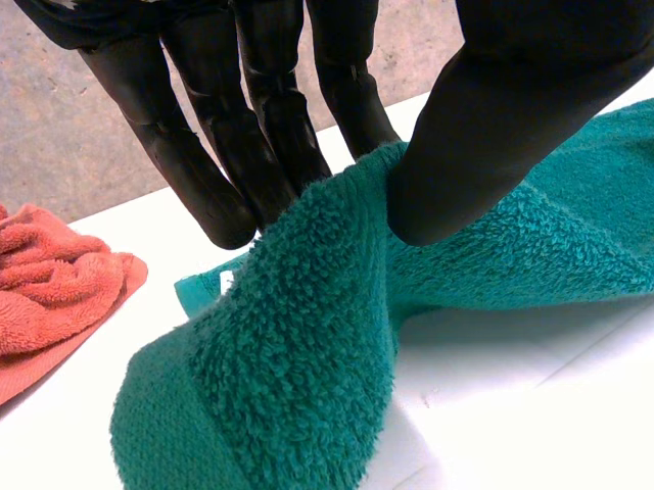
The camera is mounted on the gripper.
Q: At what distance from the camera does the orange towel at x=51, y=296 appear? (in millimetres) Tell me briefly.
A: About 283 millimeters from the camera.
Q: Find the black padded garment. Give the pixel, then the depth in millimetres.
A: I can't spot any black padded garment.
Q: The spot at pixel x=146, y=193 is how far from the camera? (in millimetres) Answer in a sentence.
A: It's about 595 millimeters away.
